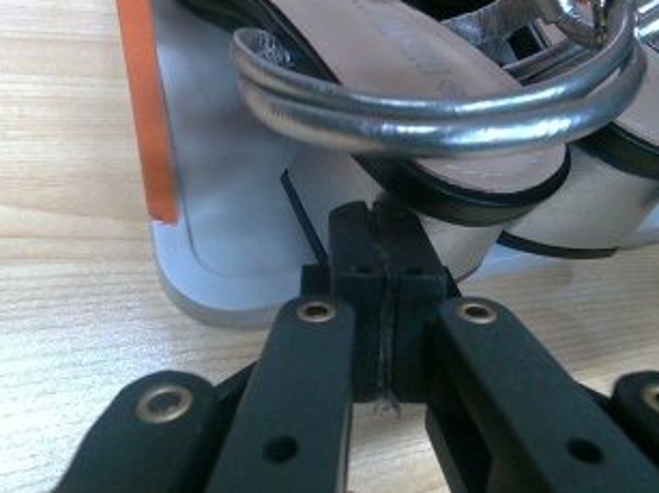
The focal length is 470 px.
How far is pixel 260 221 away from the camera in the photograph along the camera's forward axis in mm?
138

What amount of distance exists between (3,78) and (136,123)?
0.07 m

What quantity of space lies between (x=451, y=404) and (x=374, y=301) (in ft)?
0.07

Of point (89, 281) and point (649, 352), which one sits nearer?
point (89, 281)

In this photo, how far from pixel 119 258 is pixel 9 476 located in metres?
0.06

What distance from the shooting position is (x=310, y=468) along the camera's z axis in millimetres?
48

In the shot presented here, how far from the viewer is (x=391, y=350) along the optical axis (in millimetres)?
84

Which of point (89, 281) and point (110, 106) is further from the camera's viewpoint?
point (110, 106)

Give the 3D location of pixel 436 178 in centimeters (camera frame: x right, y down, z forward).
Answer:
(2.0, -1.3, 8.6)

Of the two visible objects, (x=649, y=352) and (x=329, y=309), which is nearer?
(x=329, y=309)

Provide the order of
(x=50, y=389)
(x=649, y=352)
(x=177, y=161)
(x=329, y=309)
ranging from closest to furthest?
(x=329, y=309) < (x=50, y=389) < (x=177, y=161) < (x=649, y=352)

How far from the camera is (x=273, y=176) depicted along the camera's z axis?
0.15 metres

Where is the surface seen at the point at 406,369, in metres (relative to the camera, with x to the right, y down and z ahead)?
(0.014, 0.022, 0.084)

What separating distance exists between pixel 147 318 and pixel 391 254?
7.5 centimetres

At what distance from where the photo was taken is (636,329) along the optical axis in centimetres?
16.4

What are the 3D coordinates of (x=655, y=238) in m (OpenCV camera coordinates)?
(0.132, -0.003, 0.185)

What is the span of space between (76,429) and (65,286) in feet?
0.12

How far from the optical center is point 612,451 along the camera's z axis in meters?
0.05

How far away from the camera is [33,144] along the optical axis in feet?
0.47

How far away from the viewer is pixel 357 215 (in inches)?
4.01

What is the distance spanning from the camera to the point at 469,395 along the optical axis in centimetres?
6.5

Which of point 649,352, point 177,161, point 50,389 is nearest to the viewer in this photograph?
point 50,389
